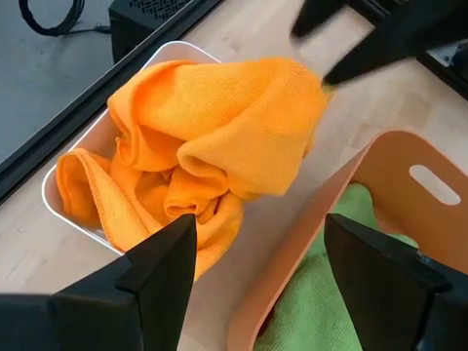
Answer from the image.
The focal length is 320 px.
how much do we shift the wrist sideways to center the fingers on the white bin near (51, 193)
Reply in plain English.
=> The lateral shift required before the jaws line up with the white bin near (51, 193) is 14.4 cm to the left.
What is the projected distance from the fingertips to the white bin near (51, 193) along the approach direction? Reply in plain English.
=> Along the tool axis, the white bin near (51, 193) sits beyond the tool tip by 11.8 cm.
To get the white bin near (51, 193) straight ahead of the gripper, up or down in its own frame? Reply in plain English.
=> In the gripper frame, the vertical direction toward the white bin near (51, 193) is down.
